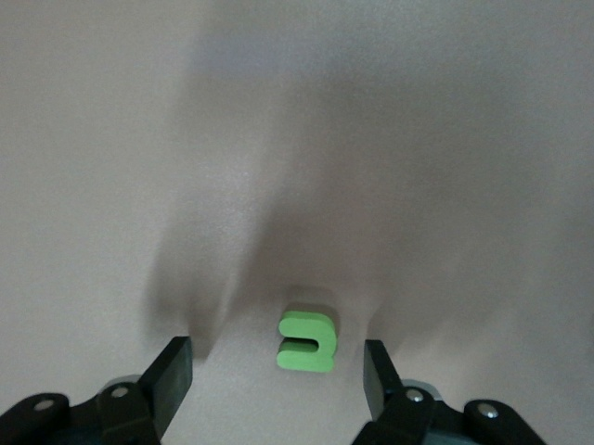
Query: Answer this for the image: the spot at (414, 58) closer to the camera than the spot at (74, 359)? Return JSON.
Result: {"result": true}
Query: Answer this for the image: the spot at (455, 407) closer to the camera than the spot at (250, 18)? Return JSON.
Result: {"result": false}
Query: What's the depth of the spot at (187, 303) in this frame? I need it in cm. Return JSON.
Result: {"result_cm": 15.6}
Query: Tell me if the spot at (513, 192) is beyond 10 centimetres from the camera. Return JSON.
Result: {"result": true}
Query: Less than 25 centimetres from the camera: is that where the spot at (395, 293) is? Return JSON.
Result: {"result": true}
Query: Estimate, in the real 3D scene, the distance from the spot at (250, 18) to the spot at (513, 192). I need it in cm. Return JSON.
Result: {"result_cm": 12.4}
